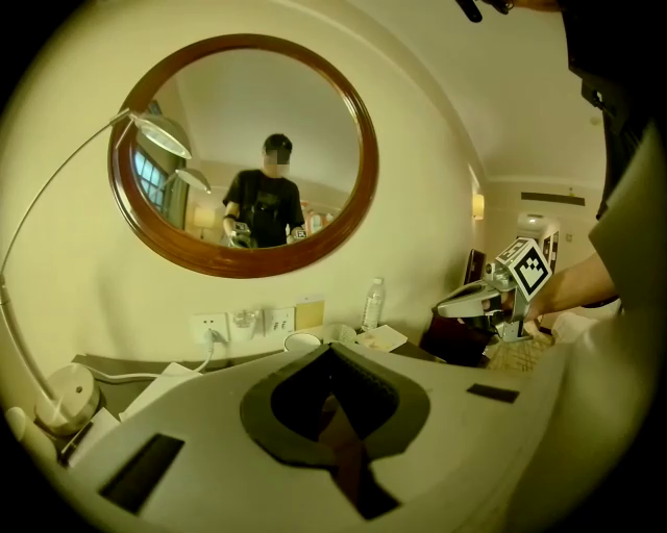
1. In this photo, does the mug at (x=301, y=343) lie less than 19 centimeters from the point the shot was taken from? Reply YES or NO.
NO
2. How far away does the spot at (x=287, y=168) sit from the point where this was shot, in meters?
Close to 0.373 meters.
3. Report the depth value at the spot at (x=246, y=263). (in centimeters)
It's roughly 34.6 centimeters from the lens.
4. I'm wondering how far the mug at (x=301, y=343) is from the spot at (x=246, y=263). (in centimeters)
That's roughly 22.3 centimeters.
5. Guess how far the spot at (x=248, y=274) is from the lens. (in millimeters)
The camera is 351 millimeters from the spot at (x=248, y=274).
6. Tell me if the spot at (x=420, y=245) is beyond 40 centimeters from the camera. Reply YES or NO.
YES
